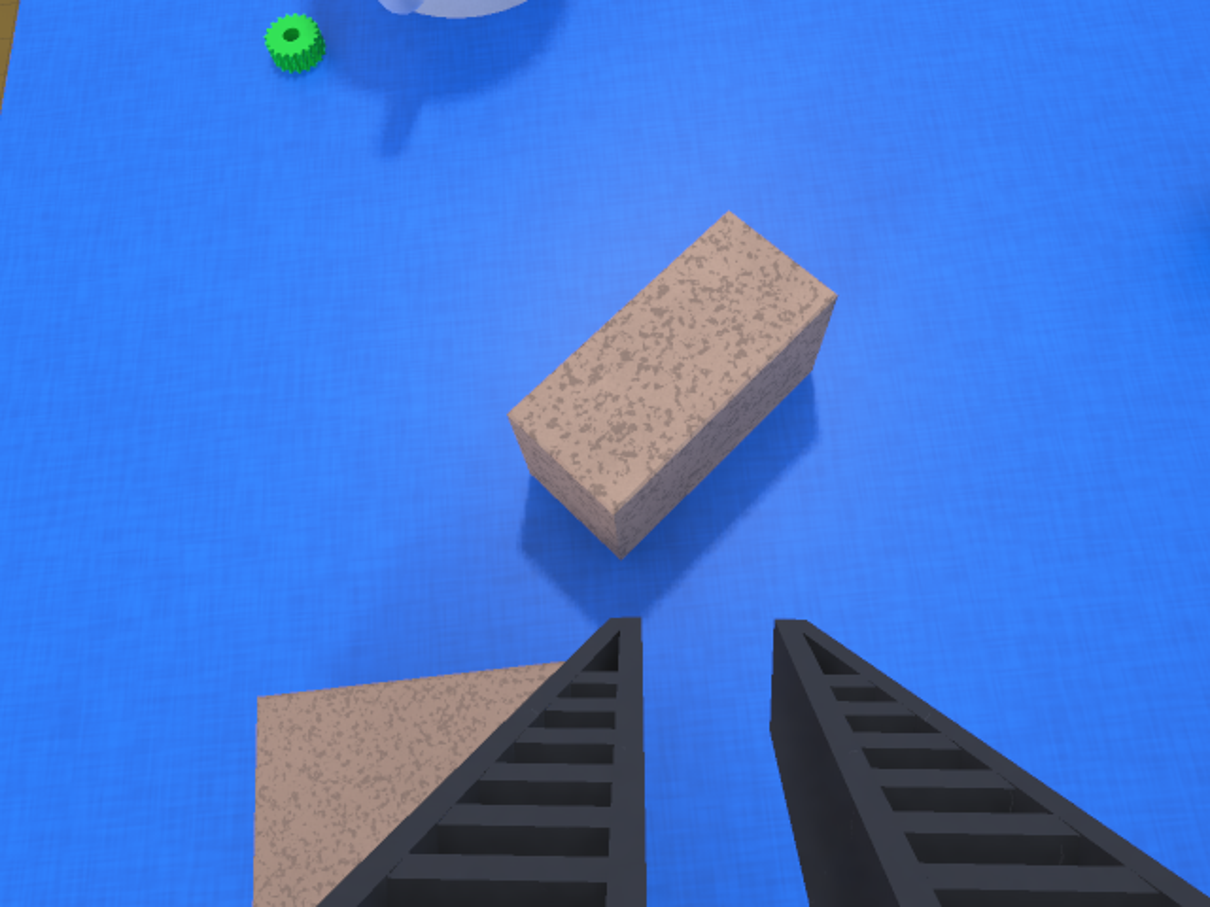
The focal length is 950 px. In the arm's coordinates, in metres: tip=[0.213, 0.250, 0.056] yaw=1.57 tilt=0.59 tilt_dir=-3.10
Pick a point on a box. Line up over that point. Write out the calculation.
Box: pixel (674, 382)
Going straight down, the gripper lands at: (685, 736)
Error right in the image ≈ -0.003 m
Error up in the image ≈ 0.082 m
Image right, in the arm's axes = (cos(yaw), sin(yaw)) = (cos(1.57), sin(1.57)) = (0.001, 1.000)
Image up, in the arm's axes = (-sin(yaw), cos(yaw)) = (-1.000, 0.001)
Move = error right × image right + error up × image up = -0.003 × (0.001, 1.000) + 0.082 × (-1.000, 0.001) = (-0.082, -0.003) m
Goal = tip + move = (0.213, 0.250) + (-0.082, -0.003) = (0.131, 0.247) m
Length of the move = √((-0.082)² + (-0.003)²) = 0.082 m
Already lined up (within 0.02 m)? 0.082 ≥ 0.02, so no
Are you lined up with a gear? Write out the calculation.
Gear: pixel (295, 44)
Going straight down, the gripper lands at: (685, 736)
Error right in the image ≈ -0.132 m
Error up in the image ≈ 0.230 m
Image right, in the arm's axes = (cos(yaw), sin(yaw)) = (cos(1.57), sin(1.57)) = (0.001, 1.000)
Image up, in the arm's axes = (-sin(yaw), cos(yaw)) = (-1.000, 0.001)
Move = error right × image right + error up × image up = -0.132 × (0.001, 1.000) + 0.230 × (-1.000, 0.001) = (-0.230, -0.132) m
Goal = tip + move = (0.213, 0.250) + (-0.230, -0.132) = (-0.017, 0.118) m
Length of the move = √((-0.230)² + (-0.132)²) = 0.265 m
Lined up (within 0.02 m)? 0.265 ≥ 0.02, so no
